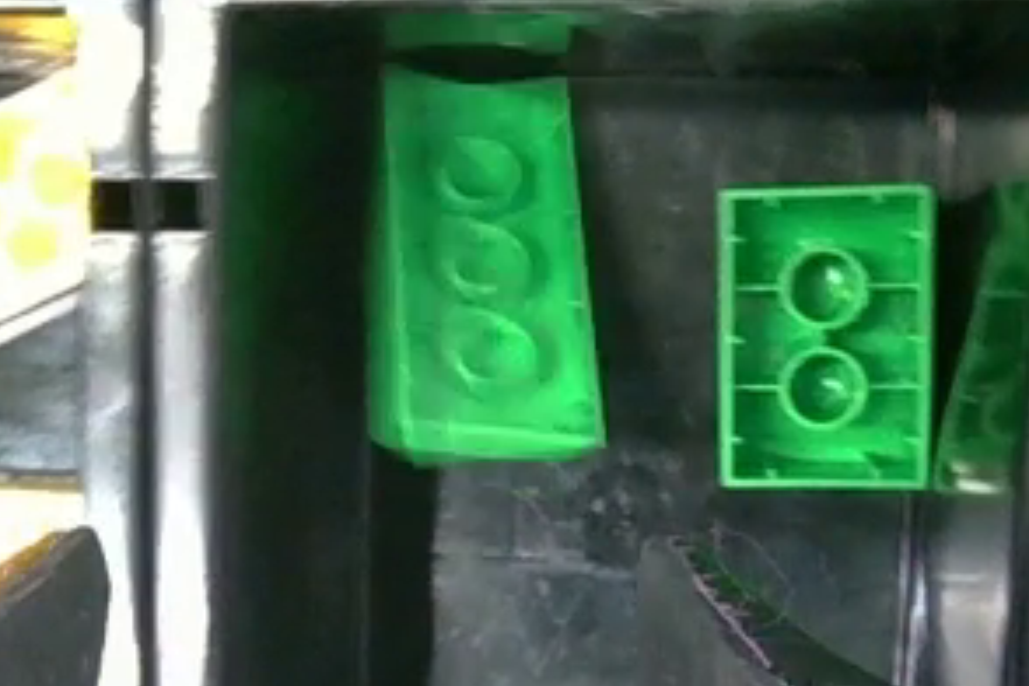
Prompt: Would a hand coming straight in from the right edge of the frame pass the small green brick at pixel (988, 407)'s horizontal position before reaching the green lego at pixel (824, 267)'s?
Response: Yes.

Prompt: After a top-bottom mirror of this image, would the small green brick at pixel (988, 407) sit in the left or right half?
Response: Right.

Prompt: After a horizontal flip of this frame, like a selfie preview, where would the green lego at pixel (824, 267) appear: right or left?
Response: Left.

